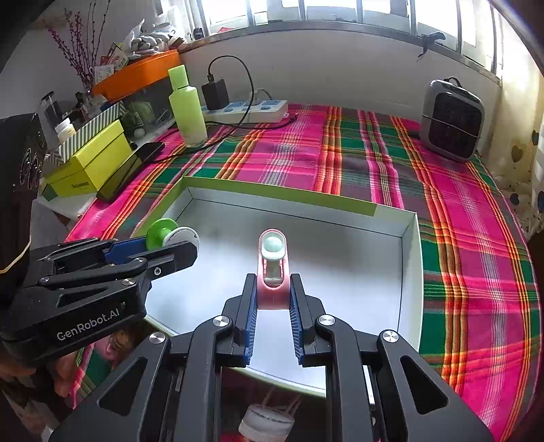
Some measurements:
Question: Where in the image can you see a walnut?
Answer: I don't see the walnut anywhere in the frame.

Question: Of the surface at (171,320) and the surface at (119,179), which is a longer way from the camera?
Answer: the surface at (119,179)

